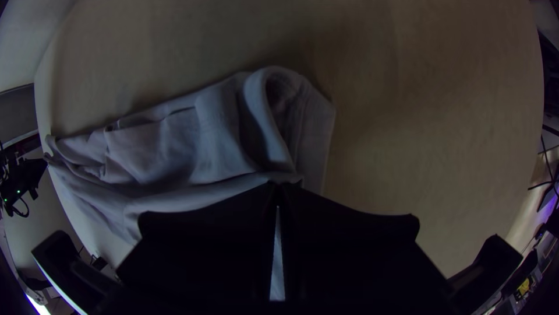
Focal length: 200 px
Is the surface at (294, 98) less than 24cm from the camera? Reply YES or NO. YES
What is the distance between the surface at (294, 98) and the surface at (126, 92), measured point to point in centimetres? Roughly 15.6cm.
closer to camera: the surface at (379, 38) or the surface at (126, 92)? Going with the surface at (379, 38).
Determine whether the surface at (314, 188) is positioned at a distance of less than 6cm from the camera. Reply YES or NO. NO
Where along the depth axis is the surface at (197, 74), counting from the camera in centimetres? Depth: 12.7cm.
